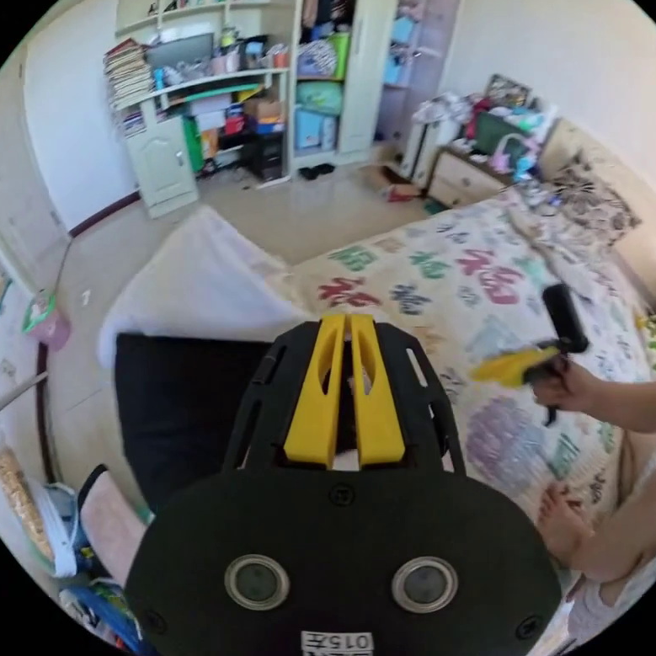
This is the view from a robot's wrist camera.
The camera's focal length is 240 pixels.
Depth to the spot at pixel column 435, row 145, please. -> ~135.2 centimeters.
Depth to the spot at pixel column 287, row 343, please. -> ~10.0 centimeters.
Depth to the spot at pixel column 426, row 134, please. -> ~135.8 centimeters.
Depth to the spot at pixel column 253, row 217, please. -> ~154.4 centimeters.
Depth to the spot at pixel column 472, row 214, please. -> ~83.1 centimeters.
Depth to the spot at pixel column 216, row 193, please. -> ~173.2 centimeters.
